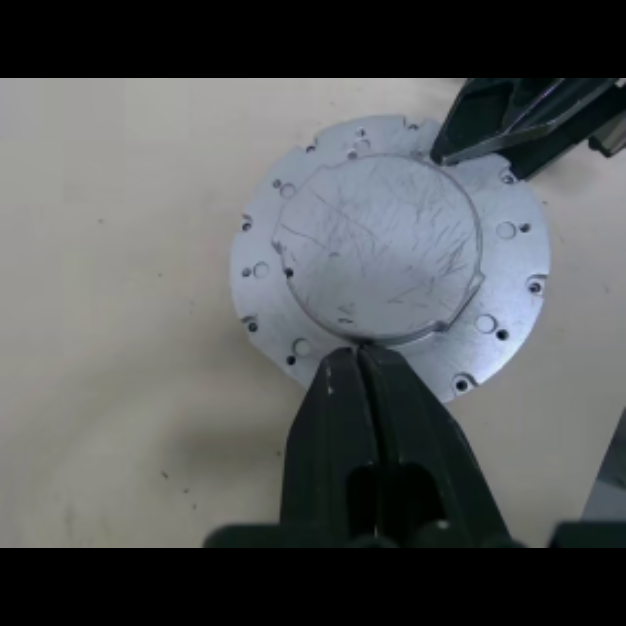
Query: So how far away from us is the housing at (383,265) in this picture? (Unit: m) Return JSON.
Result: {"answer_m": 0.112}
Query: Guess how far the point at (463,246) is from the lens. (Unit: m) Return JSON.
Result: {"answer_m": 0.112}
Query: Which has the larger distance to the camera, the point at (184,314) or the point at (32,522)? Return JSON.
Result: {"answer": "point at (184,314)"}
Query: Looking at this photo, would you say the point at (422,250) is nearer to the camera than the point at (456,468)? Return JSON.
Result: {"answer": false}
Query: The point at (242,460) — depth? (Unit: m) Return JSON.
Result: {"answer_m": 0.120}
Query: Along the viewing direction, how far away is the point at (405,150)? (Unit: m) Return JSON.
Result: {"answer_m": 0.127}
